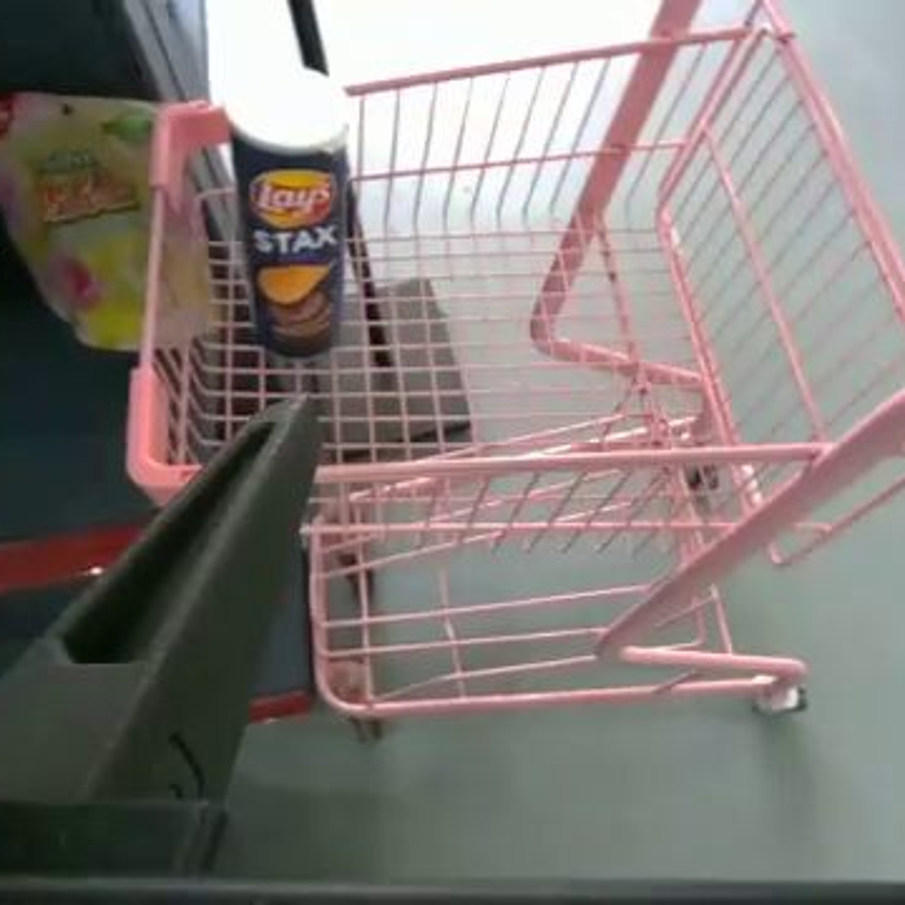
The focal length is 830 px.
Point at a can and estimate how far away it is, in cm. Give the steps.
Pixel: (287, 114)
Edges: (239, 217), (346, 207)
Apparent size = sqrt((346 - 239)**2 + (217 - 207)**2) = 107 px
True size ~ 6.4 cm
Distance from the camera = focal length * true size / apparent size = 830 * 6.4 / 107 = 49.6 cm
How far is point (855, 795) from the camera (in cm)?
111.5
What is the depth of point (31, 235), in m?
0.651
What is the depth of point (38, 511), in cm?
64.9
